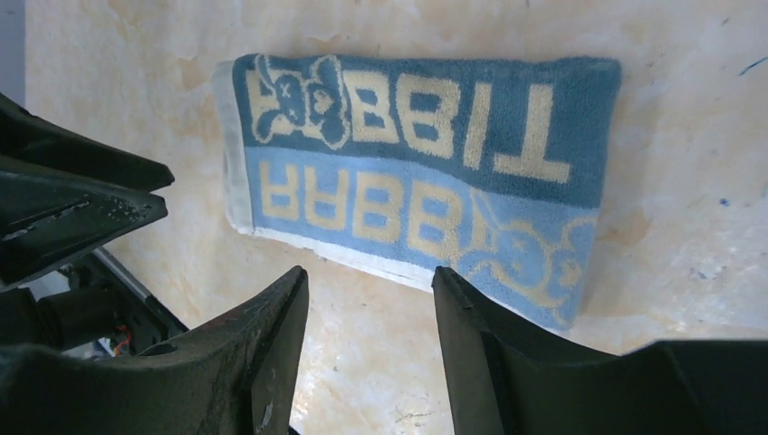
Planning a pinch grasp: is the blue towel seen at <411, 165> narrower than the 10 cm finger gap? No.
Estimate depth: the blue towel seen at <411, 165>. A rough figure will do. I'd estimate 22 cm.
